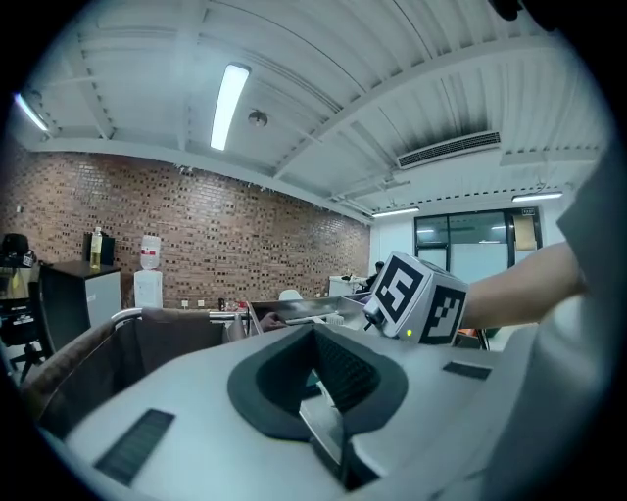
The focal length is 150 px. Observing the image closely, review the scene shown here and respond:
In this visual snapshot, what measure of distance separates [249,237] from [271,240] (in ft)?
1.745

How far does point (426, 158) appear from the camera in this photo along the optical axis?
1.816m

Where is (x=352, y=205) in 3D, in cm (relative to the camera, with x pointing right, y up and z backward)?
(126.1, 147.9, -491.6)

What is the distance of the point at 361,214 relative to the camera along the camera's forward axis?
5.423m

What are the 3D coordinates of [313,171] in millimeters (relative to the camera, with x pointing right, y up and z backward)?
(-43, 1906, -3405)

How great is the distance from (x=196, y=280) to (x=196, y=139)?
9.339 feet

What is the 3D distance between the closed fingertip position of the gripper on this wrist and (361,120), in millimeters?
2756

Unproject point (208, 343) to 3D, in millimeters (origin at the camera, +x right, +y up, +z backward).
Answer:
(-324, -289, -341)

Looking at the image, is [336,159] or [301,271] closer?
[336,159]

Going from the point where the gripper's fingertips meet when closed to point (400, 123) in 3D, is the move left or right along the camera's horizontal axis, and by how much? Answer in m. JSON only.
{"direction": "right", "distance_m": 1.316}

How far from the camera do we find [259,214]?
319.3 cm

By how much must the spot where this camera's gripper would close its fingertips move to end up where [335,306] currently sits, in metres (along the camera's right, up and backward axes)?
(0.074, -0.190, -0.477)

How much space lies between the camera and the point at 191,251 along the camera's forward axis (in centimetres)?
234.6

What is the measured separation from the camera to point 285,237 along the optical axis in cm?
359.9

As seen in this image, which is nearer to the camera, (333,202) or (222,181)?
(222,181)

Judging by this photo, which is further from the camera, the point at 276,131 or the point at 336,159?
the point at 336,159

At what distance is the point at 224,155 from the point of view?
266.5 cm

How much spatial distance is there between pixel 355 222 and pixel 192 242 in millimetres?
4891

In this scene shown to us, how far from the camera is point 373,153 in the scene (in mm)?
2507

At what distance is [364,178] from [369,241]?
291.5cm

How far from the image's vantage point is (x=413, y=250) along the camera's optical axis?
182.00 inches

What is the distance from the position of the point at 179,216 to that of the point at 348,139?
345.4cm

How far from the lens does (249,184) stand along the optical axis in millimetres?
3043

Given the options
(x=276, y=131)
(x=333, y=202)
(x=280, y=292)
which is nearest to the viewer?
(x=276, y=131)

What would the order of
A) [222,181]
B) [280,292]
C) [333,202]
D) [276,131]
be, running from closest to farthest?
[276,131], [222,181], [280,292], [333,202]

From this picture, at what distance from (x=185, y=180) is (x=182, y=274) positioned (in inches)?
73.14

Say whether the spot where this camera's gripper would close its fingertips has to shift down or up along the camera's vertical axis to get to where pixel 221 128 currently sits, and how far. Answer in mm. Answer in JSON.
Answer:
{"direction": "up", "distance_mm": 1666}
